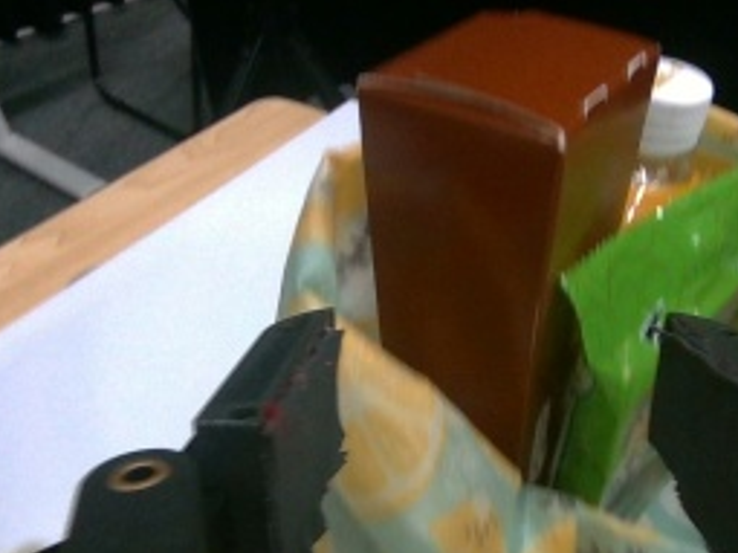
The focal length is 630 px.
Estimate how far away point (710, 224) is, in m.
0.175
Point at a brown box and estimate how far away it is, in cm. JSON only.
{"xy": [502, 114], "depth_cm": 13.3}
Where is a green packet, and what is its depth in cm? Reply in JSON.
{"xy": [690, 262], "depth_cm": 17.1}
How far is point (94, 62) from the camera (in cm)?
168.8
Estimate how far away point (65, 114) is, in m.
1.637
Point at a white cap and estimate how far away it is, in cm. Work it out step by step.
Position in the image: (681, 99)
Edge pixels: (668, 153), (688, 66)
Apparent span = √((688 − 668)² + (153 − 66)²) = 89 px
Real span ≈ 2.8 cm
Distance from the camera = focal length × real span ÷ apparent span = 630 × 2.8 ÷ 89 = 19.8 cm
